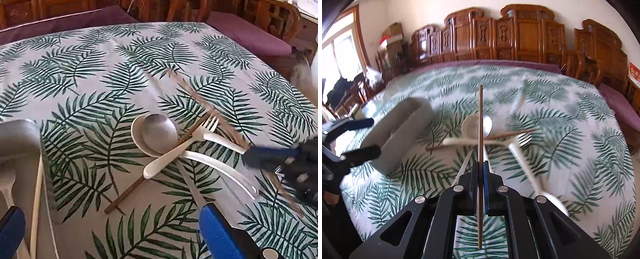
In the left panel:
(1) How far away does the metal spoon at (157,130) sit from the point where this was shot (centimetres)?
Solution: ~27.6 centimetres
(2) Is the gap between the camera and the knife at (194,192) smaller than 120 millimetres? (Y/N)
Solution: N
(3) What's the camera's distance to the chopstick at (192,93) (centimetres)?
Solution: ~38.6 centimetres
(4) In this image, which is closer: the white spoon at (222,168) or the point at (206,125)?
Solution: the white spoon at (222,168)
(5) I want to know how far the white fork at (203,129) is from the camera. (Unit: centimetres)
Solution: ~31.1 centimetres
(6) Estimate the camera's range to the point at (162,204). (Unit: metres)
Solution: ~0.230 metres
